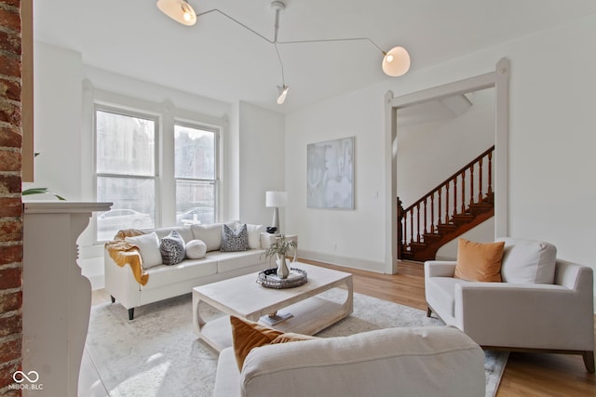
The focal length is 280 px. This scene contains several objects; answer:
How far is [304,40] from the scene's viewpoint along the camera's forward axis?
3.13 metres

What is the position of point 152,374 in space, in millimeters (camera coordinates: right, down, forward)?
(-997, 1204, 1893)

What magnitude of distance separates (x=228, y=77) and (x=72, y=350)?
3.86 metres

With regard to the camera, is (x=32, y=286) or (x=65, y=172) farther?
(x=65, y=172)

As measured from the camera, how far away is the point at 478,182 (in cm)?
536

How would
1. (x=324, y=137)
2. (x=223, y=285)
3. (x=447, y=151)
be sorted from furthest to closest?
(x=447, y=151), (x=324, y=137), (x=223, y=285)

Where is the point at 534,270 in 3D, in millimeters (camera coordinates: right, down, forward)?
(1756, 533, 2057)

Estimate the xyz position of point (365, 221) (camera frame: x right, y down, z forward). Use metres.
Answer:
(1.11, 0.38, 4.55)

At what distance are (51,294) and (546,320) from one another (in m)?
2.72

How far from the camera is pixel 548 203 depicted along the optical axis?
9.77 ft

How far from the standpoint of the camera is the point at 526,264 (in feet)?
6.92

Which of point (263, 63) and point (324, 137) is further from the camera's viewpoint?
point (324, 137)

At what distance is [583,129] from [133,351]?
15.1 ft

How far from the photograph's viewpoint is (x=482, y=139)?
555 centimetres

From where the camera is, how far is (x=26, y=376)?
90 cm

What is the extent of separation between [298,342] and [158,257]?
9.66 ft

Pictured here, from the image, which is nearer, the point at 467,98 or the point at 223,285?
the point at 223,285

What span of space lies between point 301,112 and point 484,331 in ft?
15.1

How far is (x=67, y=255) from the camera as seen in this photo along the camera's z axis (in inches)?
37.8

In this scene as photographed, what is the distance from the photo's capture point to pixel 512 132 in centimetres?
320

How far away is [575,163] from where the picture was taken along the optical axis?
111 inches

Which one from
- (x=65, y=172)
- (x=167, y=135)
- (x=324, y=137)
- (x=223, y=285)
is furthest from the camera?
(x=324, y=137)

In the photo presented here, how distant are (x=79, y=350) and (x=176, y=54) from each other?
339 cm
